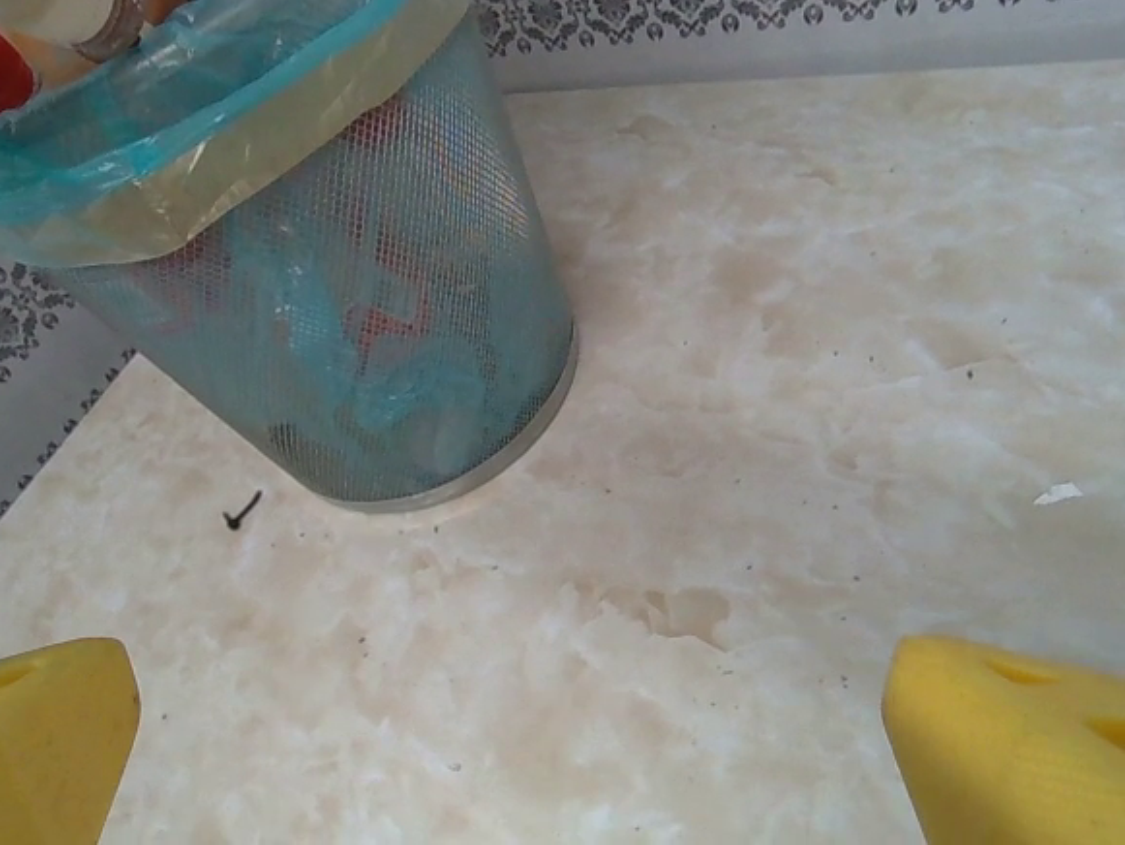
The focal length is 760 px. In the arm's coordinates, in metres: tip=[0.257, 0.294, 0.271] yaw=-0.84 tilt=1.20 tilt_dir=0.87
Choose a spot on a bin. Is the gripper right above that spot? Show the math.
Bin: at (370, 303)
Going straight down, the gripper lands: below the picture
Offset right in the picture ≈ -0.098 m
Offset up in the picture ≈ 0.209 m
Picture right, in the arm's axes = (cos(yaw), sin(yaw)) = (cos(-0.84), sin(-0.84)) = (0.667, -0.745)
Picture up, in the arm's axes = (-sin(yaw), cos(yaw)) = (0.745, 0.667)
Move = offset right × picture right + offset up × picture up = -0.098 × (0.667, -0.745) + 0.209 × (0.745, 0.667) = (0.090, 0.212) m
Target = tip + move = (0.257, 0.294) + (0.090, 0.212) = (0.347, 0.506) m
Length of the move = √(0.090² + 0.212²) = 0.230 m
Lined up (within 0.02 m)? 0.230 ≥ 0.02, so no
